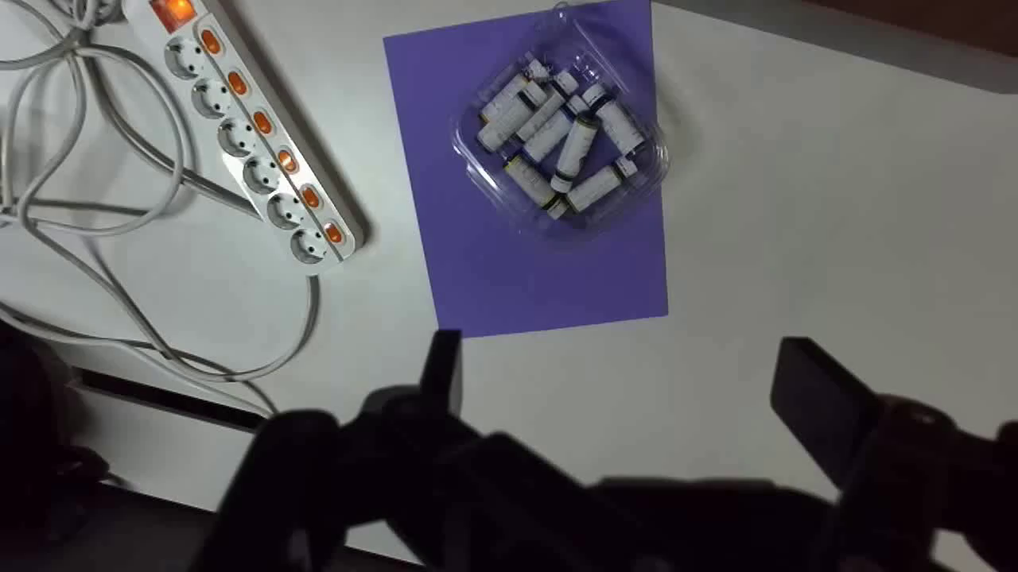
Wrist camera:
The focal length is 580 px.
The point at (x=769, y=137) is 0.0 in above the tabletop.
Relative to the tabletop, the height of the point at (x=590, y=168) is 0.6 in.
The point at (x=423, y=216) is 0.0 in above the tabletop.
